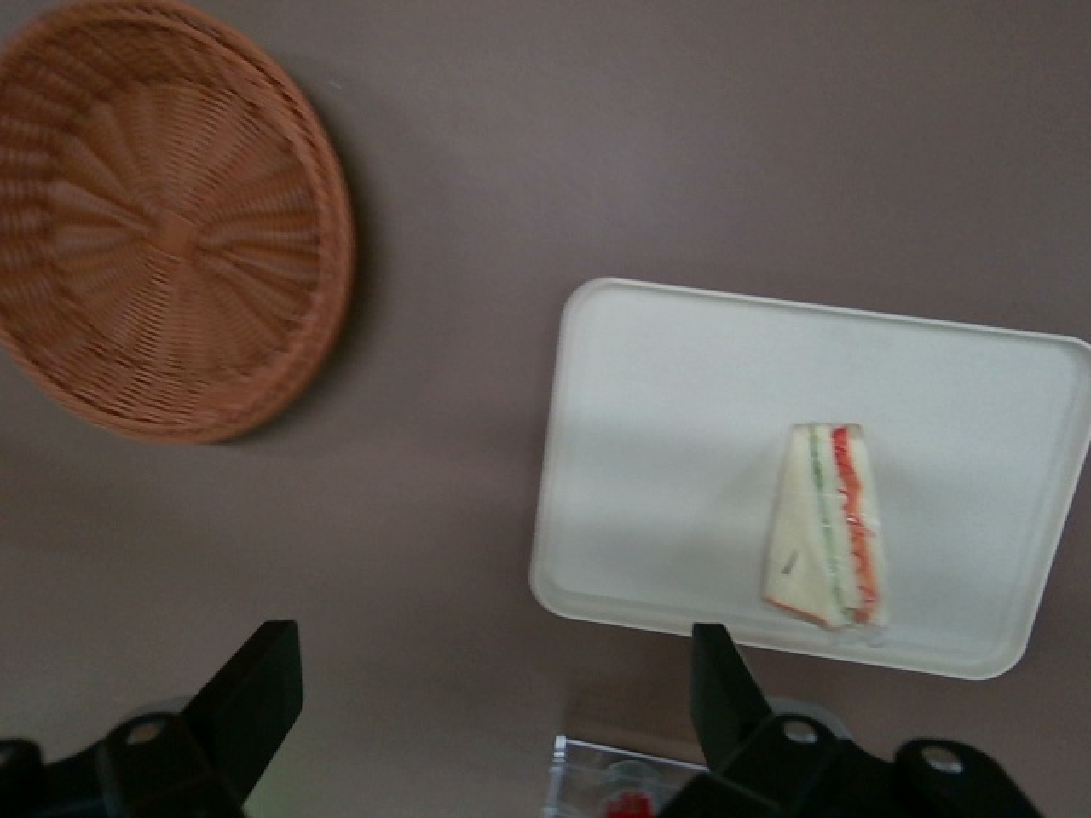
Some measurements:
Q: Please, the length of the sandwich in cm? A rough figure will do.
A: 14 centimetres
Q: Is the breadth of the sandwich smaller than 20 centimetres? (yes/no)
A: Yes
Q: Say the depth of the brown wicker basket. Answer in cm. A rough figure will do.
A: 49 centimetres
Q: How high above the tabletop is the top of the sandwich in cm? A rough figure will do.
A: 7 centimetres
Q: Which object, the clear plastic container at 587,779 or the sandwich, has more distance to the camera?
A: The clear plastic container
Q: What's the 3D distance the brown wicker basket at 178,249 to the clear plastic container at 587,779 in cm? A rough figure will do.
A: 54 centimetres
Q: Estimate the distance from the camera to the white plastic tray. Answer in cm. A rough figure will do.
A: 49 centimetres
